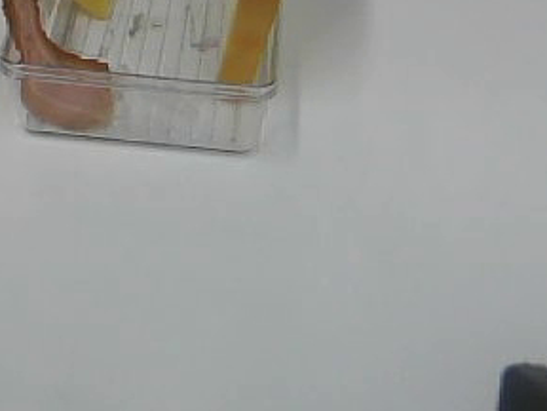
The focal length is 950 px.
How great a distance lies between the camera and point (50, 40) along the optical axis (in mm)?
458

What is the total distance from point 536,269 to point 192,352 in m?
0.164

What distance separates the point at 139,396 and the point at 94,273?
65 millimetres

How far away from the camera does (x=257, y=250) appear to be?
443mm

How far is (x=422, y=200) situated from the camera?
473 millimetres

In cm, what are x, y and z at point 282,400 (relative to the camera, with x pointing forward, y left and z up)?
(39.5, -0.3, -8.0)

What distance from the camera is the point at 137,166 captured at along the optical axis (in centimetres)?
46.7

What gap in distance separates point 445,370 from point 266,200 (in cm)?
11.4

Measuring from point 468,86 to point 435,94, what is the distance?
0.062 feet

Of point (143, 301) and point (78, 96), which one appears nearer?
point (143, 301)

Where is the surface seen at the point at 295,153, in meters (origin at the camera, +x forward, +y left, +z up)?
(0.484, -0.011, 0.026)

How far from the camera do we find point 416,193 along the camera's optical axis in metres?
0.476

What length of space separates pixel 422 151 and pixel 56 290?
0.652 feet

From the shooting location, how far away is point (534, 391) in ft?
0.372

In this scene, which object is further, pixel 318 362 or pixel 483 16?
pixel 483 16

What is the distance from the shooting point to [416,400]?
40.4 centimetres

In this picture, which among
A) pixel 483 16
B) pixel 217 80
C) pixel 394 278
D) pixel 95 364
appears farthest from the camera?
pixel 483 16

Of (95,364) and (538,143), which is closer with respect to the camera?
(95,364)

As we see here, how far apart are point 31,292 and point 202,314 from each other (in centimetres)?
7.7

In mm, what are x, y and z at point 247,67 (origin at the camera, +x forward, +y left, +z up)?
(481, 13, 70)

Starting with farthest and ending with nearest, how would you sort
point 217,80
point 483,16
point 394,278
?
point 483,16 → point 217,80 → point 394,278

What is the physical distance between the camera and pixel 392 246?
453 millimetres

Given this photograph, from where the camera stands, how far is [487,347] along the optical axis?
42.4 centimetres
